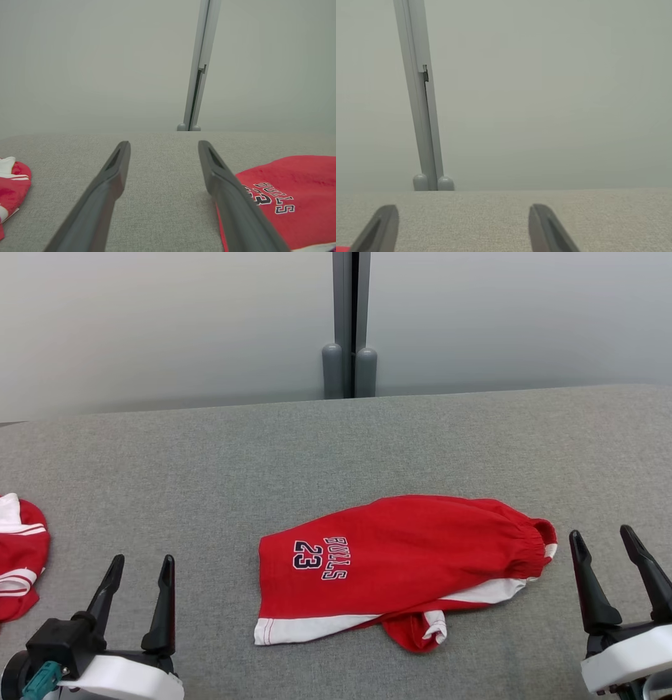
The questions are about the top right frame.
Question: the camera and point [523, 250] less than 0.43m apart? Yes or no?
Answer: yes

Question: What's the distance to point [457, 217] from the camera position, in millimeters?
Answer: About 392mm from the camera.

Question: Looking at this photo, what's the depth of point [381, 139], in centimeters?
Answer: It's about 75.9cm away.

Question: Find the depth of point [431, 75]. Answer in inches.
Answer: The depth is 27.5in.

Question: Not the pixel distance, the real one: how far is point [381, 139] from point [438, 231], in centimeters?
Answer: ~46.9cm

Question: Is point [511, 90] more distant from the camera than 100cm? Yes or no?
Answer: no

